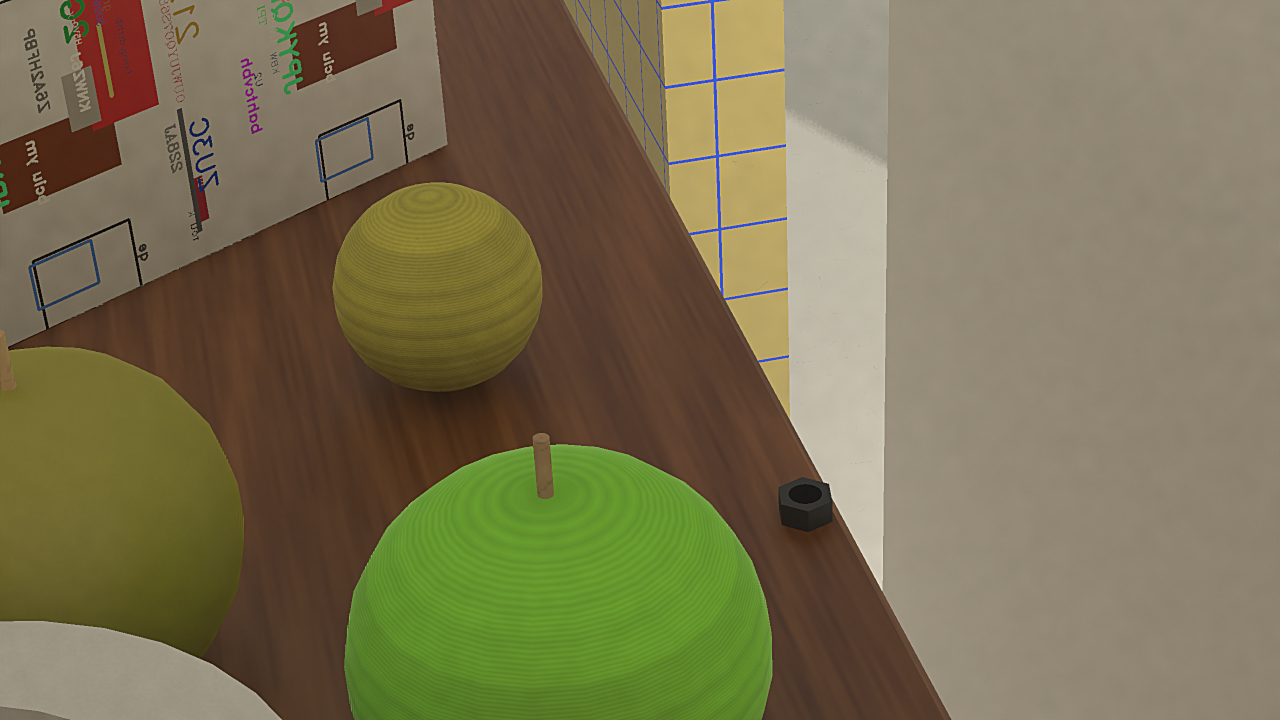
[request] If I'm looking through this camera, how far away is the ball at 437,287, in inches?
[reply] It's about 17.9 inches away.
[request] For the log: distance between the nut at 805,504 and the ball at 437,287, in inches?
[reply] Around 3.3 inches, point to point.
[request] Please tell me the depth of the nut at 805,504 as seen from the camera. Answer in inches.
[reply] It's roughly 17.1 inches from the lens.
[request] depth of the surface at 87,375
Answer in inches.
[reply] Depth: 15.0 inches.
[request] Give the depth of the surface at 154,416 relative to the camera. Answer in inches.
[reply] It's roughly 14.9 inches from the lens.
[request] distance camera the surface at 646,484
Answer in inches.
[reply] I'd estimate 13.8 inches.
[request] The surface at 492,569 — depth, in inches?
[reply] Maybe 13.2 inches.
